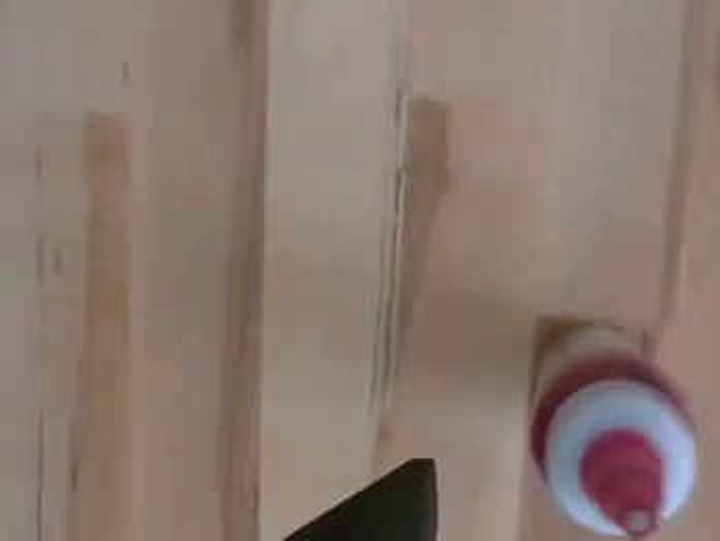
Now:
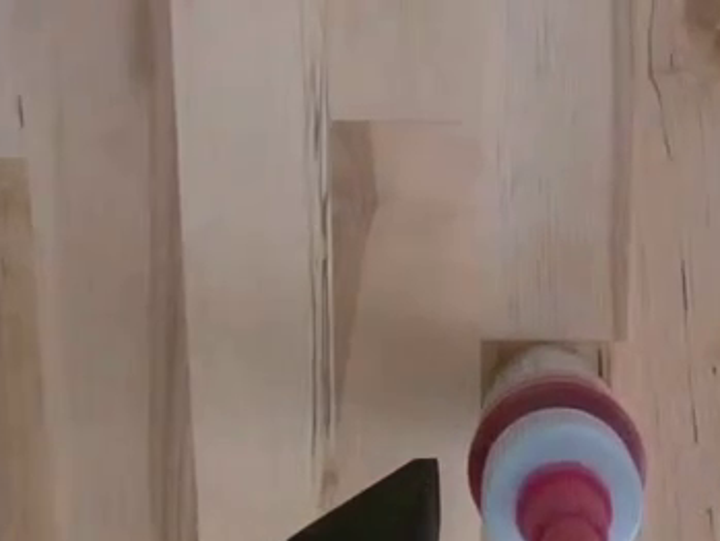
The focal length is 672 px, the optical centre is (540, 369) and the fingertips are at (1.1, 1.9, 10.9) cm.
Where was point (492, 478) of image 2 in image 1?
[557, 438]
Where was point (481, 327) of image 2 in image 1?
[538, 304]
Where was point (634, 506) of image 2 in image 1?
[687, 471]
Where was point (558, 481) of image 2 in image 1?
[622, 443]
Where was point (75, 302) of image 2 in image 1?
[162, 250]
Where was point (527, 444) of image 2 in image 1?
[591, 410]
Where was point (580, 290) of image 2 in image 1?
[633, 276]
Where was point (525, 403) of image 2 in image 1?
[586, 375]
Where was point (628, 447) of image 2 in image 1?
[681, 419]
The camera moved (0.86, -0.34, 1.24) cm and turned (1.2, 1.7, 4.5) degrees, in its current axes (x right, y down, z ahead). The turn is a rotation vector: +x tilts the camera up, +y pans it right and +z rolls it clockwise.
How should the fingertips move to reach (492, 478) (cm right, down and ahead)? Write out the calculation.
Match in image 1: (557, 438)
Lens distortion: small
With the camera's turn undone = (557, 438) rotated by (-1.2, -1.7, -4.5) degrees = (543, 451)
Disparity in x = 543 - 492 = 51 px
Pixels from centre = 543 - 540 = 3 px
Depth = (focal length · move right - pixels from centre · move ahead) / disparity = (672 · 0.86 - 3 · 1.24) / 51 = (577.92 - 3.72) / 51 = 574.2 / 51 = 11.3 cm
Right of the camera = (x - centre x) · depth / focal length = (492 - 540) · 11.3 / 672 = -0.8 cm
Down from the camera = (y - centre y) · depth / focal length = (478 - 369) · 11.3 / 672 = 1.8 cm
From the fingertips = (right, down, depth) - fingertips = (-0.8, 1.8, 11.3) - (1.1, 1.9, 10.9) = (-1.9, -0.1, 0.4) cm
Between the fingers? yes
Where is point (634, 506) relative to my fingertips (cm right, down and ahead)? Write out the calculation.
Match in image 1: (687, 471)
Lens distortion: small
With the camera's turn undone = (687, 471) rotated by (-1.2, -1.7, -4.5) degrees = (675, 474)
Disparity in x = 675 - 634 = 41 px
Pixels from centre = 675 - 540 = 135 px
Depth = (focal length · move right - pixels from centre · move ahead) / disparity = (672 · 0.86 - 135 · 1.24) / 41 = (577.92 - 167.4) / 41 = 410.52 / 41 = 10.0 cm
Right of the camera = (x - centre x) · depth / focal length = (634 - 540) · 10.0 / 672 = 1.4 cm
Down from the camera = (y - centre y) · depth / focal length = (506 - 369) · 10.0 / 672 = 2.0 cm
From the fingertips = (right, down, depth) - fingertips = (1.4, 2.0, 10.0) - (1.1, 1.9, 10.9) = (0.3, 0.1, -0.9) cm
Between the fingers? yes
